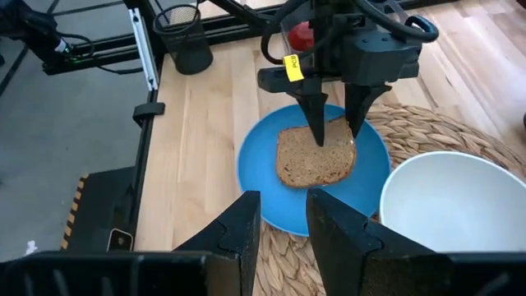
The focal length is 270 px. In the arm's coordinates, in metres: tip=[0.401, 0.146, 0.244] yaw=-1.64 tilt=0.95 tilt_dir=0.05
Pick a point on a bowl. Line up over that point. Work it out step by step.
Bowl: pixel (454, 197)
Spot straight below the gripper: (303, 280)
Gap right in the image ≈ 0.180 m
Gap up in the image ≈ 0.079 m
Image right, in the arm's axes = (cos(yaw), sin(yaw)) = (cos(-1.64), sin(-1.64)) = (-0.069, -0.998)
Image up, in the arm's axes = (-sin(yaw), cos(yaw)) = (0.998, -0.069)
Move = gap right × image right + gap up × image up = 0.180 × (-0.069, -0.998) + 0.079 × (0.998, -0.069) = (0.066, -0.185) m
Target = tip + move = (0.401, 0.146) + (0.066, -0.185) = (0.467, -0.039) m
Length of the move = √(0.066² + (-0.185)²) = 0.196 m
Lined up before the move (within 0.02 m)? 0.196 ≥ 0.02, so no
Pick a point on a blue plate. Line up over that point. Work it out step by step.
Blue plate: pixel (357, 190)
Spot straight below the gripper: (303, 280)
Gap right in the image ≈ 0.077 m
Gap up in the image ≈ 0.103 m
Image right, in the arm's axes = (cos(yaw), sin(yaw)) = (cos(-1.64), sin(-1.64)) = (-0.069, -0.998)
Image up, in the arm's axes = (-sin(yaw), cos(yaw)) = (0.998, -0.069)
Move = gap right × image right + gap up × image up = 0.077 × (-0.069, -0.998) + 0.103 × (0.998, -0.069) = (0.097, -0.084) m
Target = tip + move = (0.401, 0.146) + (0.097, -0.084) = (0.498, 0.062) m
Length of the move = √(0.097² + (-0.084)²) = 0.128 m
Lined up before the move (within 0.02 m)? 0.128 ≥ 0.02, so no
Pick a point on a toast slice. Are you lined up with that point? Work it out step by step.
Toast slice: pixel (311, 164)
Spot straight below the gripper: (303, 280)
Gap right in the image ≈ 0.022 m
Gap up in the image ≈ 0.141 m
Image right, in the arm's axes = (cos(yaw), sin(yaw)) = (cos(-1.64), sin(-1.64)) = (-0.069, -0.998)
Image up, in the arm's axes = (-sin(yaw), cos(yaw)) = (0.998, -0.069)
Move = gap right × image right + gap up × image up = 0.022 × (-0.069, -0.998) + 0.141 × (0.998, -0.069) = (0.139, -0.032) m
Target = tip + move = (0.401, 0.146) + (0.139, -0.032) = (0.540, 0.114) m
Length of the move = √(0.139² + (-0.032)²) = 0.143 m
Lined up (within 0.02 m)? 0.143 ≥ 0.02, so no
